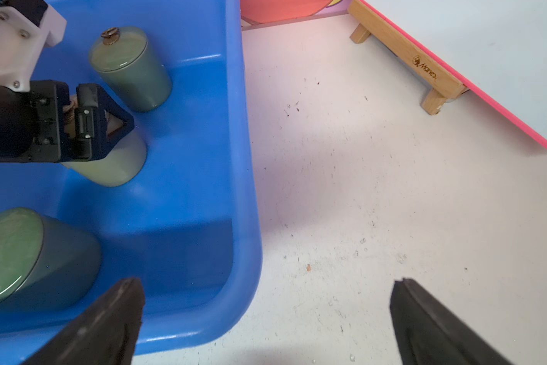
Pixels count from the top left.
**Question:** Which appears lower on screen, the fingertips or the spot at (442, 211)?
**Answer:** The fingertips

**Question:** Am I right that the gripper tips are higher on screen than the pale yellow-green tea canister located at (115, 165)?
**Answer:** No

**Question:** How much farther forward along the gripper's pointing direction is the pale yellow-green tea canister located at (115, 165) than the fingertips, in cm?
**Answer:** 21.2 centimeters

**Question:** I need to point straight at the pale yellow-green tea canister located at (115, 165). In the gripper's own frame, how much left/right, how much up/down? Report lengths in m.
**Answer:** Left 0.195 meters; down 0.074 meters

